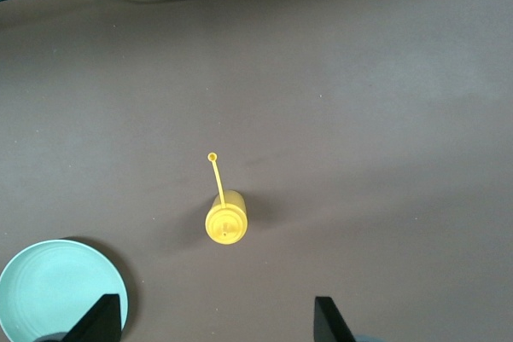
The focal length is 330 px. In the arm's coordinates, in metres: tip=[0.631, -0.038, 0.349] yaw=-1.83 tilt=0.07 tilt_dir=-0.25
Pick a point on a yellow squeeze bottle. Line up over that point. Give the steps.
Yellow squeeze bottle: pixel (227, 216)
Spot straight below the gripper: (230, 228)
Error right in the image: about -0.004 m
Error up in the image: about 0.014 m
Image right, in the arm's axes = (cos(yaw), sin(yaw)) = (cos(-1.83), sin(-1.83)) = (-0.256, -0.967)
Image up, in the arm's axes = (-sin(yaw), cos(yaw)) = (0.967, -0.256)
Move = error right * image right + error up * image up = -0.004 * (-0.256, -0.967) + 0.014 * (0.967, -0.256) = (0.015, 0.000) m
Target = tip + move = (0.631, -0.038) + (0.015, 0.000) = (0.646, -0.038) m
Length of the move = sqrt(0.015^2 + 0.000^2) = 0.015 m
Lined up already (within 0.02 m)? 0.015 < 0.02, so yes
